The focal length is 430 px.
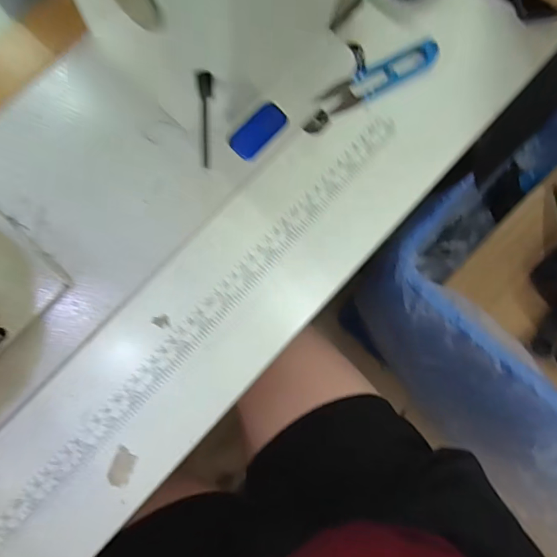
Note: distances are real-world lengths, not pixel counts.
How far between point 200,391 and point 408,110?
289 mm

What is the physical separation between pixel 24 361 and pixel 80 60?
0.793 feet

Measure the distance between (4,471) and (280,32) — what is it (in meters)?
0.404

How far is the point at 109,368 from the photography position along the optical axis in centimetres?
32.9

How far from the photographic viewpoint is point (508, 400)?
506mm

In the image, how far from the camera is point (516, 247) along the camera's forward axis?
2.320ft

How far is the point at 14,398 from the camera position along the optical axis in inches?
12.84

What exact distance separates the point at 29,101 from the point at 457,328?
48.5 cm

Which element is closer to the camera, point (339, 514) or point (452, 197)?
point (339, 514)

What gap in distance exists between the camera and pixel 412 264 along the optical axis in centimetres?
51.9

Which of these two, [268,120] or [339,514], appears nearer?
[268,120]

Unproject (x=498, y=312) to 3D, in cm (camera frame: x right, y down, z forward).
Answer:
(36.4, 5.7, 70.6)

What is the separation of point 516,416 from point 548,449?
0.162ft

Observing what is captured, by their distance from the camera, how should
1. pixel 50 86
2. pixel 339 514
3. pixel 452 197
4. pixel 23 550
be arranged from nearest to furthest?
pixel 23 550 < pixel 50 86 < pixel 339 514 < pixel 452 197

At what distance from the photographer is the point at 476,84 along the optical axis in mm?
360

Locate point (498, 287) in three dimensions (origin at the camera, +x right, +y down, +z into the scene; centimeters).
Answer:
(36.3, 1.5, 70.4)

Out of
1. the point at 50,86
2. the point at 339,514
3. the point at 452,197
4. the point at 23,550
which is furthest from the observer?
the point at 452,197

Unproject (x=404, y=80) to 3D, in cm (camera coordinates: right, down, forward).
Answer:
(10.9, -17.1, 36.7)

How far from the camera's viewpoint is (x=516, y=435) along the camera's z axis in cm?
51.7

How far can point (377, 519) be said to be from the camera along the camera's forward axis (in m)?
0.440

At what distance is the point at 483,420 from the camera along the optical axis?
21.63 inches

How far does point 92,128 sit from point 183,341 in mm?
187

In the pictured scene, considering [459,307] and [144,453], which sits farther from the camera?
[459,307]
